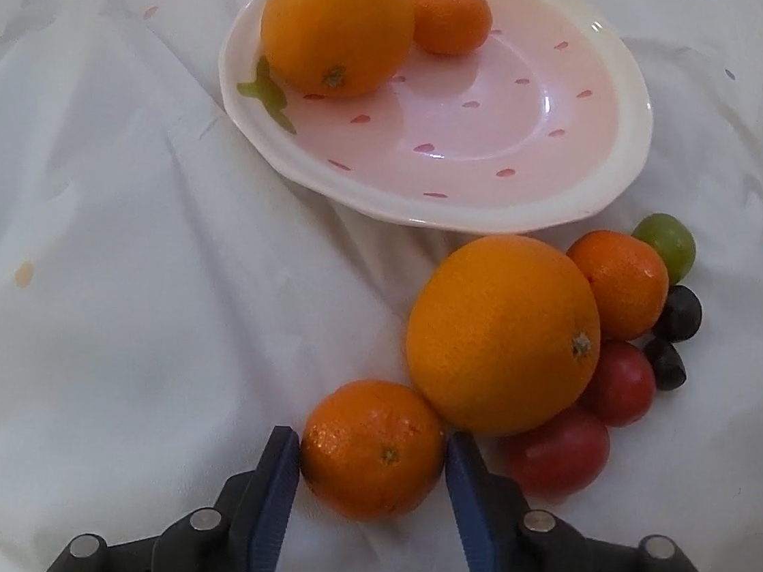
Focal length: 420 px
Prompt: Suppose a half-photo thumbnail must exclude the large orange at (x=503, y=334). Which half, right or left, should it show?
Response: Left

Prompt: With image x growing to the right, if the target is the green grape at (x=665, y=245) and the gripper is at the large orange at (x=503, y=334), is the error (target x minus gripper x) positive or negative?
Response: Positive

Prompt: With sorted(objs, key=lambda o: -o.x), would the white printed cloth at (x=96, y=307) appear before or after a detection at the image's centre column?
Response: After

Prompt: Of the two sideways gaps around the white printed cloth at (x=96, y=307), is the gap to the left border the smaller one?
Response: Yes

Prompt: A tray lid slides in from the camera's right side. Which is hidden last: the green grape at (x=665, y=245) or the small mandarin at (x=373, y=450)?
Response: The small mandarin

